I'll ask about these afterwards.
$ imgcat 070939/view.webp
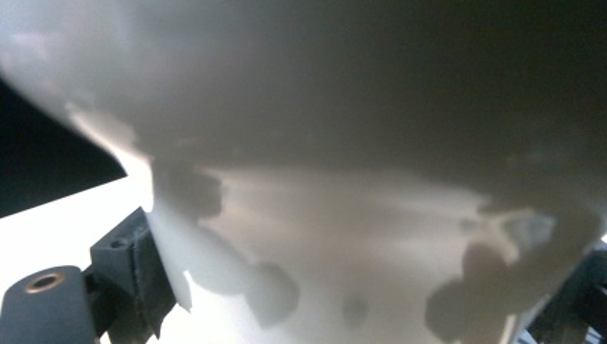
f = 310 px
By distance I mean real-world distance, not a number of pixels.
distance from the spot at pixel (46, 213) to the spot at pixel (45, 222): 1.6 centimeters
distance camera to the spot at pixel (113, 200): 35.4 centimeters
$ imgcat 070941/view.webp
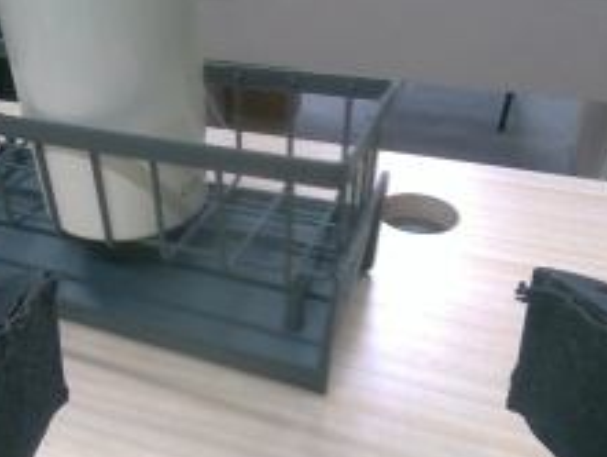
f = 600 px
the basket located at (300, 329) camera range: 25.9 centimeters
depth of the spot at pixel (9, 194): 32.2 centimeters
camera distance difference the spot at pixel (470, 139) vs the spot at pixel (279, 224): 185.8 centimeters
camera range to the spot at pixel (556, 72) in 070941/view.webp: 152.4 centimeters
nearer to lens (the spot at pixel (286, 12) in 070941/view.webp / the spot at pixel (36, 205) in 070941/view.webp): the spot at pixel (36, 205) in 070941/view.webp
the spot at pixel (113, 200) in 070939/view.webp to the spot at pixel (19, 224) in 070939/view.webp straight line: 8.5 centimeters
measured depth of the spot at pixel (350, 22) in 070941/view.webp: 157.3 centimeters
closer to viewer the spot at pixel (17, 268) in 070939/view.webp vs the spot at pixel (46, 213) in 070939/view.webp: the spot at pixel (17, 268) in 070939/view.webp
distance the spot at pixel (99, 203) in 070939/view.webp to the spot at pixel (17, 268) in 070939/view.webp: 9.9 centimeters
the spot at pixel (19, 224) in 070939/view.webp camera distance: 31.3 centimeters
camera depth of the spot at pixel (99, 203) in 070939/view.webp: 34.9 centimeters
